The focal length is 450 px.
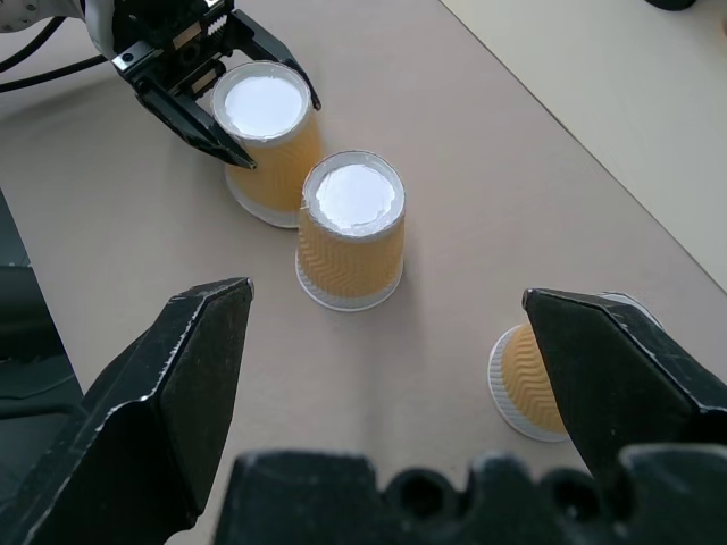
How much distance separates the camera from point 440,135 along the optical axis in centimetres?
37.0

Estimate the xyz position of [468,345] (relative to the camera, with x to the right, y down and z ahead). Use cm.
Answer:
(7.2, 4.8, 29.3)

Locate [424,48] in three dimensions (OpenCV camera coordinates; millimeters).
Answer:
(61, -211, 418)

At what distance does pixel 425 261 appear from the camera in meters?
0.316

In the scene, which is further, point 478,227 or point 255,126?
point 478,227

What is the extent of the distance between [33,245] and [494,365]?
12.62 inches

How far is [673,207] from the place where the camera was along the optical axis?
35.4 cm

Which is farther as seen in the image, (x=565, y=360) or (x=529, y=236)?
(x=529, y=236)

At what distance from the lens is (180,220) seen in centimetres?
31.7

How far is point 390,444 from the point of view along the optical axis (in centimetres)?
26.4

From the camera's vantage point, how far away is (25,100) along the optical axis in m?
0.349

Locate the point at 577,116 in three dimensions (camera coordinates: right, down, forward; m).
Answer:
(0.193, -0.138, 0.392)

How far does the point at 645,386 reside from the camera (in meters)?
0.064

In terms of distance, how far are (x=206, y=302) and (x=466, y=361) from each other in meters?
0.239

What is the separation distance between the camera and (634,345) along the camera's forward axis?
6.7cm

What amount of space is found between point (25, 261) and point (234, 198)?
0.144 metres

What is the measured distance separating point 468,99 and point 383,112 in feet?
0.259

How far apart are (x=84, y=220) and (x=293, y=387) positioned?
0.193m

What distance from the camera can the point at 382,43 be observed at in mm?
416

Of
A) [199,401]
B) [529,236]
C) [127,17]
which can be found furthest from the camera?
[529,236]

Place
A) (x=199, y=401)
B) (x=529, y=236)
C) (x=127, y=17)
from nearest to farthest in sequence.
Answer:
(x=199, y=401) < (x=127, y=17) < (x=529, y=236)

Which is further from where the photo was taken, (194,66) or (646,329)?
(194,66)

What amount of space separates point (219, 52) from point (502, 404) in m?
0.285
